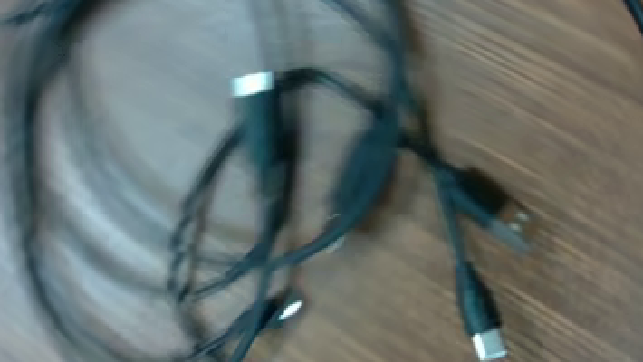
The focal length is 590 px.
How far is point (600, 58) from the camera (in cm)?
16.5
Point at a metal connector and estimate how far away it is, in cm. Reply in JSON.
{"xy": [488, 339], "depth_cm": 18.6}
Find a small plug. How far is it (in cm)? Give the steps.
Pixel: (475, 297)
Endpoints: (465, 265), (493, 359)
Size in pixels = sqrt((493 - 465)^2 + (359 - 265)^2) = 98 px
Physical size ≈ 3.2 cm
Distance = focal length * physical size / size in pixels = 590 * 3.2 / 98 = 19.3 cm
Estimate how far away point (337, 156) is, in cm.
19.6
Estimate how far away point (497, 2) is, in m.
0.17
